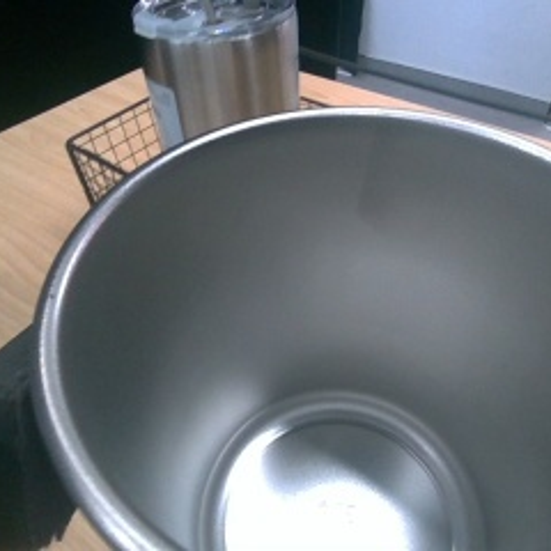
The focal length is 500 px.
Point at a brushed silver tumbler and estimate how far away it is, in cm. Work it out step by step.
Location: (219, 42)
Edge pixels: (145, 73), (297, 73)
Span in pixels = 297 - 145 = 152 px
Actual span ≈ 8.0 cm
Depth = focal length · actual span / span in pixels = 500 · 8.0 / 152 = 26.3 cm
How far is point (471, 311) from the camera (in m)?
0.11
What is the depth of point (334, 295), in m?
0.12
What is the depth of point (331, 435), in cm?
12.9
